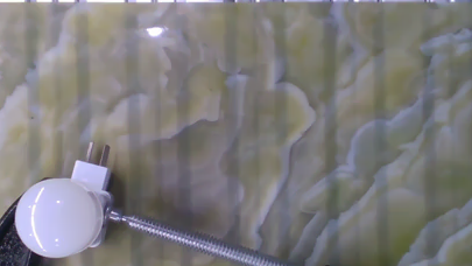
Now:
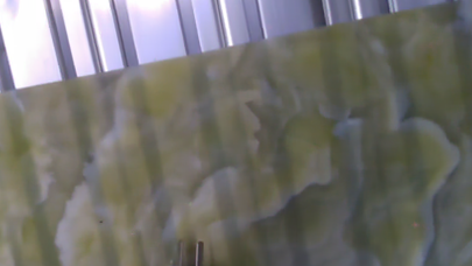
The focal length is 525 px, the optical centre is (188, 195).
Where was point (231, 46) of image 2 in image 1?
[159, 2]
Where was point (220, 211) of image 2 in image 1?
[129, 127]
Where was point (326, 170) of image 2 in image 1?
[215, 111]
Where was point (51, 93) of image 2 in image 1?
[14, 11]
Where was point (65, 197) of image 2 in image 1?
[7, 93]
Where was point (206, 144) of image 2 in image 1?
[127, 72]
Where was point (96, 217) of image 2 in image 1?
[29, 113]
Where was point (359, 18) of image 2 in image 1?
[257, 1]
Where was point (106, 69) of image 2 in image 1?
[60, 0]
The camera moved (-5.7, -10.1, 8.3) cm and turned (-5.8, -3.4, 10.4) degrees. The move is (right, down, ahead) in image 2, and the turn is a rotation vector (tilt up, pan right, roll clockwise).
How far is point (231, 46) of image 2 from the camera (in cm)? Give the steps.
Same point in image 1: (159, 2)
Lens distortion: small
Corrected for the turn = (159, 2) rotated by (5.8, 3.4, -10.4) degrees = (149, -54)
Parallax in y = -54 - 46 = -100 px
Pixels from centre = -54 - 195 = -249 px
Depth = (focal length * move down - pixels from centre * move ahead) / parallax = (525 * (-10.1) - (-249) * 8.3) / (-100) = (-5302.5 - (-2066.7)) / (-100) = -3235.8 / (-100) = 32.4 cm
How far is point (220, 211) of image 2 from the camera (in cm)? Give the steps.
Same point in image 1: (129, 127)
Lens distortion: small
Corrected for the turn = (129, 127) rotated by (5.8, 3.4, -10.4) degrees = (143, 82)
Parallax in y = 82 - 211 = -129 px
Pixels from centre = 82 - 195 = -113 px
Depth = (focal length * move down - pixels from centre * move ahead) / parallax = (525 * (-10.1) - (-113) * 8.3) / (-129) = (-5302.5 - (-937.9)) / (-129) = -4364.6 / (-129) = 33.8 cm
